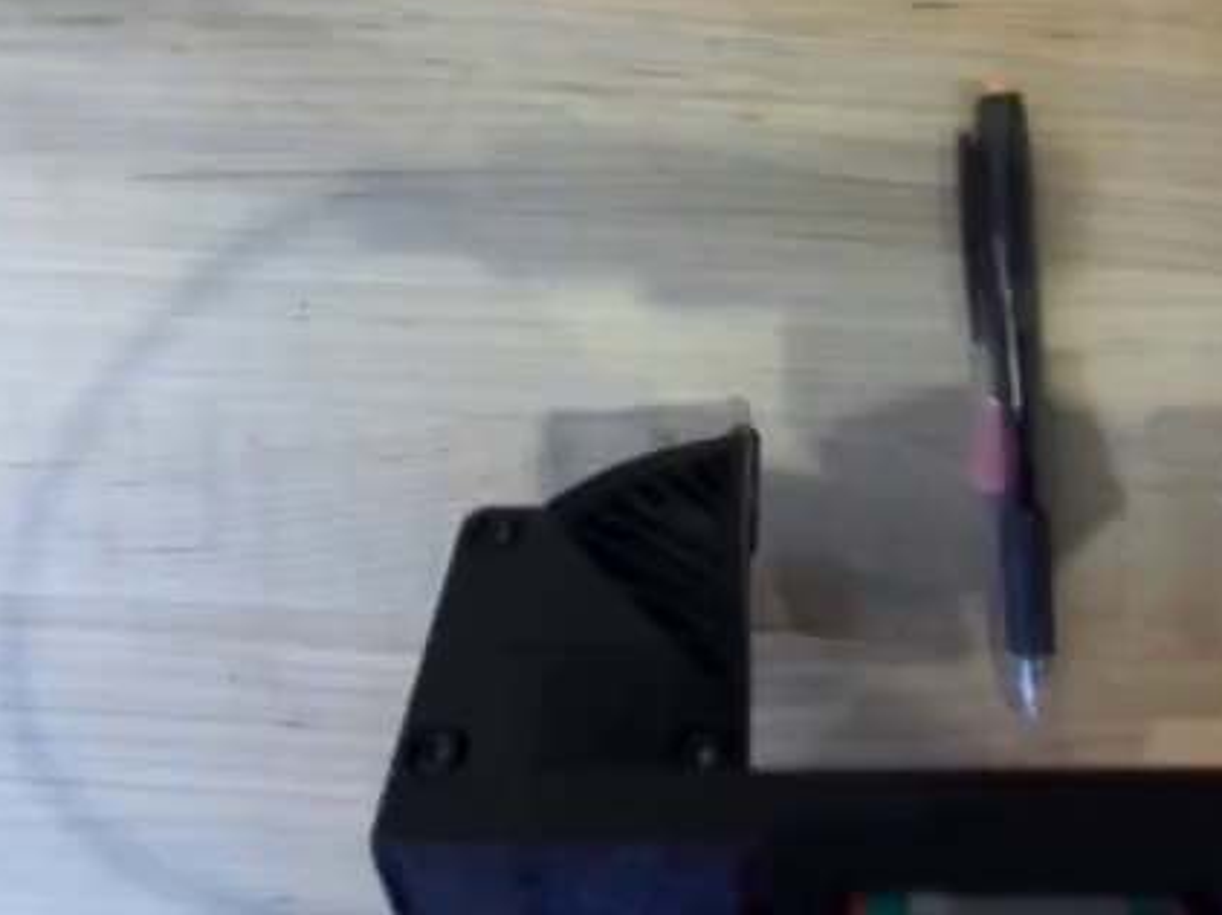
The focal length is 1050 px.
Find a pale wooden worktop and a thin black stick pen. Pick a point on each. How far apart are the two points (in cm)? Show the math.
Pale wooden worktop: pixel (282, 218), depth ~ 23.3 cm
Thin black stick pen: pixel (1000, 395), depth ~ 24.4 cm
Offset in the image plane ~ 16.6 cm
Depth offset = 24.4 - 23.3 = 1.1 cm
Distance = sqrt(offset in the image plane**2 + depth offset**2) = sqrt(16.6**2 + 1.1**2) = 16.6 cm
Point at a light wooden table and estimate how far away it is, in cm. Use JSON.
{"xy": [198, 218], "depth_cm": 23.1}
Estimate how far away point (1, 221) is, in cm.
22.8
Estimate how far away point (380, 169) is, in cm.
23.5
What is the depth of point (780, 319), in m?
0.24
